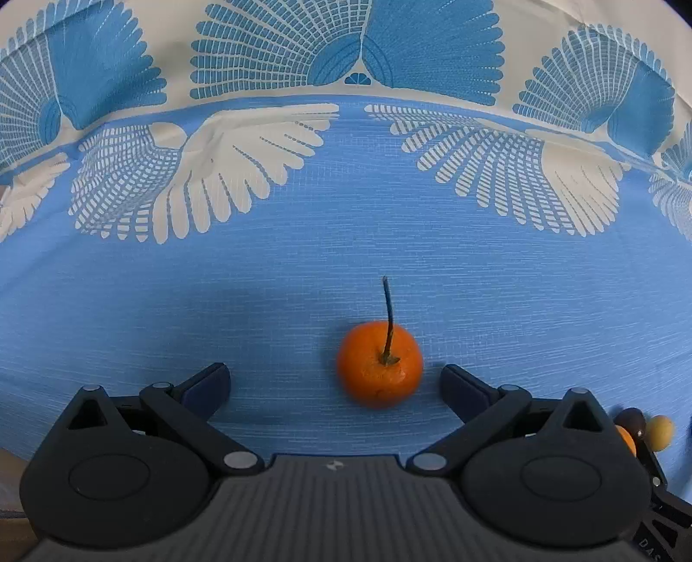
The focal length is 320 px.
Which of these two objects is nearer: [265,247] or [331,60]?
[265,247]

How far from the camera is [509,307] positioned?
0.164m

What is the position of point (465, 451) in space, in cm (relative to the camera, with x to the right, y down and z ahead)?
(2.8, 3.6, 6.1)

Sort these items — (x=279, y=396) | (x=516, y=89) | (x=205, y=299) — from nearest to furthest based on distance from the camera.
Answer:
(x=279, y=396) → (x=205, y=299) → (x=516, y=89)

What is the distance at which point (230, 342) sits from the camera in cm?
15.6

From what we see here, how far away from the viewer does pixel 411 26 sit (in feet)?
0.617

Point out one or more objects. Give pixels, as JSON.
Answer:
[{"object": "dark upright stem", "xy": [389, 318]}]

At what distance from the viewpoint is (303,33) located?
19.0 cm

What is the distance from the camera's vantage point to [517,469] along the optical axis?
4.9cm

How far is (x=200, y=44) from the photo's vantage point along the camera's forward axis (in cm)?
18.2

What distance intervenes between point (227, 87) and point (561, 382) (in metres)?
0.318

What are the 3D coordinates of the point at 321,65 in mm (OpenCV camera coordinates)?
(-13, -180, 214)

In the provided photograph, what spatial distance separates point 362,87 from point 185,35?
6.12 inches

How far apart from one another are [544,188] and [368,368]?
7.97 inches

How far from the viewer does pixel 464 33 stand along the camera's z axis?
0.190 meters

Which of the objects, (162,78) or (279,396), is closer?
(279,396)

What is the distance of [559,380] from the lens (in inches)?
5.69

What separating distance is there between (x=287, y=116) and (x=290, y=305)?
0.157 meters
